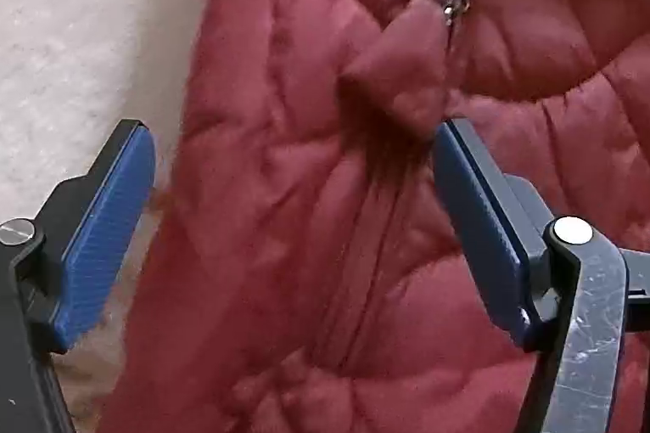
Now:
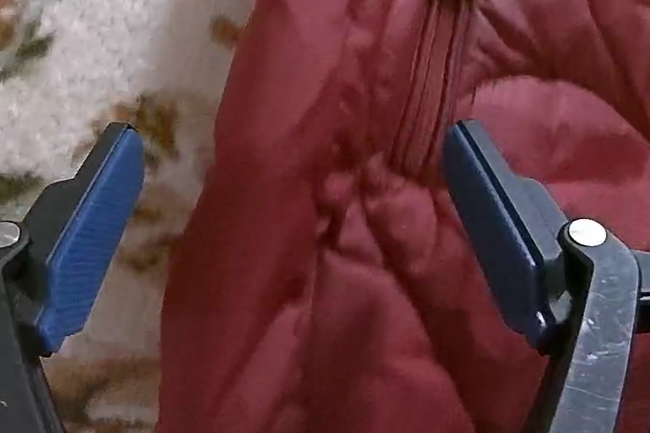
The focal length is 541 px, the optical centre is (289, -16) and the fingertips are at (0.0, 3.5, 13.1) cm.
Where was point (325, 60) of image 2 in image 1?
[228, 287]
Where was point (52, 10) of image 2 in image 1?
out of view
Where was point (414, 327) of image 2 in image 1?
out of view
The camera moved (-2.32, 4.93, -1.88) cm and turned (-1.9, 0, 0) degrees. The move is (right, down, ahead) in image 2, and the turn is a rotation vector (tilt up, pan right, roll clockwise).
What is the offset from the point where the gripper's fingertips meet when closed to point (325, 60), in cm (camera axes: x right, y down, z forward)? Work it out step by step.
In image 1: (228, 287)
Lens distortion: too large to triangulate
Depth by eye ≈ 13.6 cm
Right of the camera = (x − centre x) × depth ÷ focal length = (325 − 289) × 13.6 ÷ 541 = 0.9 cm
Down from the camera = (y − centre y) × depth ÷ focal length = (60 − (-16)) × 13.6 ÷ 541 = 1.9 cm
From the fingertips = (right, down, depth) − fingertips = (0.9, 1.9, 13.6) − (0.0, 3.5, 13.1) = (0.9, -1.6, 0.5) cm
Would closing now pinch that exact spot? maybe
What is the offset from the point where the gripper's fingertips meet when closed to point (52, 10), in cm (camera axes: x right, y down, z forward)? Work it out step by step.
In image 1: out of view, so can't triangulate
Depth by eye ≈ 17.7 cm
Right of the camera ≈ -8.3 cm
Down from the camera ≈ 0.9 cm
From the fingertips = (right, down, depth) − fingertips = (-8.3, 0.9, 17.7) − (0.0, 3.5, 13.1) = (-8.3, -2.6, 4.6) cm
Would closing now pinch that exact spot? no
